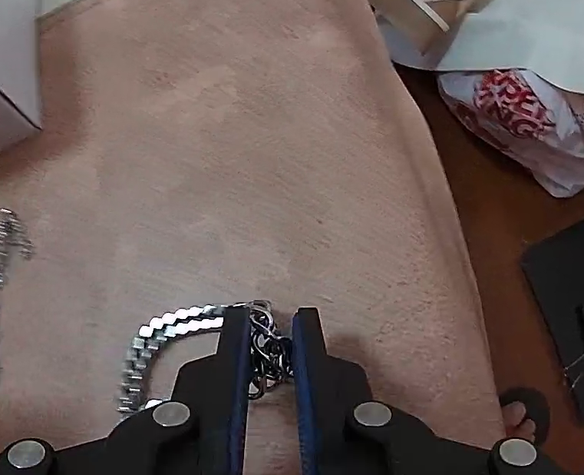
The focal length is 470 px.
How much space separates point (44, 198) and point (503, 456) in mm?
183

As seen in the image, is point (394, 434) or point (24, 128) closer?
point (394, 434)

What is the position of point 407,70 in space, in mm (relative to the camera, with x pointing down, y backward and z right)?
(-247, -663, 176)

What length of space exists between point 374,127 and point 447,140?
0.505 m

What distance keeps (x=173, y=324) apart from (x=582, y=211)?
612mm

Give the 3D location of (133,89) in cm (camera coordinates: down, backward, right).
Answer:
(-6.2, -18.7, -6.8)

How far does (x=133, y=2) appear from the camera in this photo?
20.4cm

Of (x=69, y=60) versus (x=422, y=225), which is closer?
(x=422, y=225)

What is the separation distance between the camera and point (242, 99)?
0.586 ft

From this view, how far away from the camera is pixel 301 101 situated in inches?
6.91

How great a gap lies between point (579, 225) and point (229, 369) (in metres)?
0.622

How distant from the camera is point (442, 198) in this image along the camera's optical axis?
0.568 feet

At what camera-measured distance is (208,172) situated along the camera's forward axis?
0.560 ft

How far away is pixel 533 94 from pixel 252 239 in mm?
422

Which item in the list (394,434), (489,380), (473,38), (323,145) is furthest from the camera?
(473,38)

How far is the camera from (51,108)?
0.190 m

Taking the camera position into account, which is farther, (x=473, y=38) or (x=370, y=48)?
(x=473, y=38)

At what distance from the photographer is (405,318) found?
148 millimetres

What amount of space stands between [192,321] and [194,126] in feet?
0.246

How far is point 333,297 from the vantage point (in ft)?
0.501

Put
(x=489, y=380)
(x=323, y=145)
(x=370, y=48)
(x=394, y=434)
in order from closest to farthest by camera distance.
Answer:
(x=394, y=434) < (x=489, y=380) < (x=323, y=145) < (x=370, y=48)

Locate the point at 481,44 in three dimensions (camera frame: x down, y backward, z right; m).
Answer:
(-0.228, -0.508, 0.233)

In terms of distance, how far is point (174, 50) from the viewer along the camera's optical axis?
190 mm
